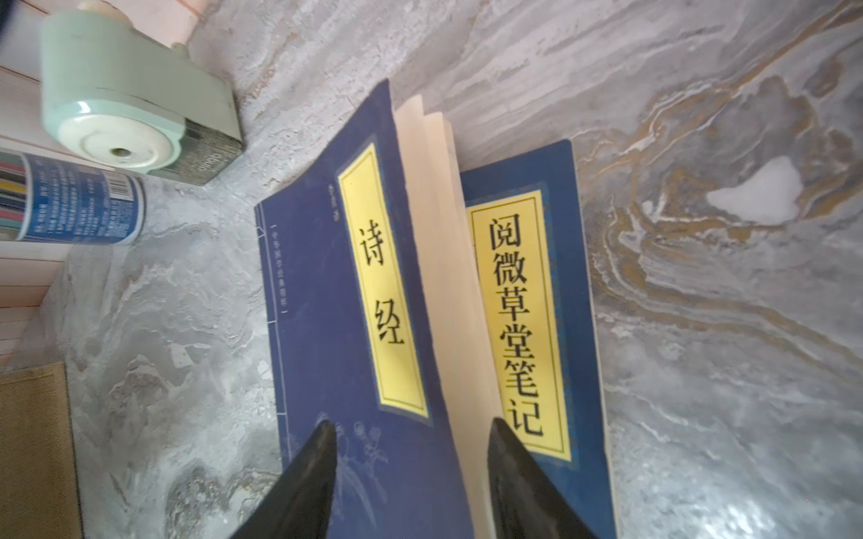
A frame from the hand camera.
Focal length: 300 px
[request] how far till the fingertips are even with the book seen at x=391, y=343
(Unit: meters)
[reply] 0.030 meters in the pointing direction.
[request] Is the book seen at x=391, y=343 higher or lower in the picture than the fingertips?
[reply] The book seen at x=391, y=343 is higher in the picture.
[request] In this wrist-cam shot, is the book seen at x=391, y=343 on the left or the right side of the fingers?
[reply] Left, judging by the image.
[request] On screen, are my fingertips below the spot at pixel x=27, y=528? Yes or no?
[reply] No.
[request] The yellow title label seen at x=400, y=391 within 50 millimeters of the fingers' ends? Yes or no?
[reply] Yes.
